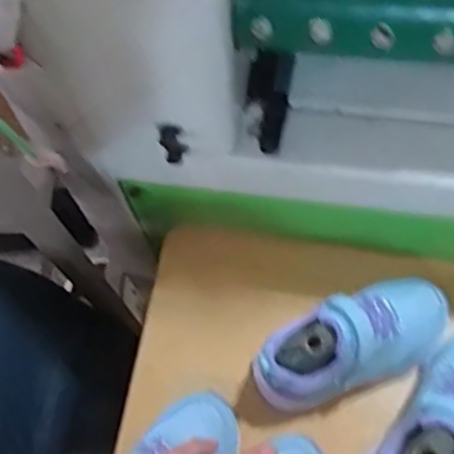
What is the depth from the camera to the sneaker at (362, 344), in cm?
50.4
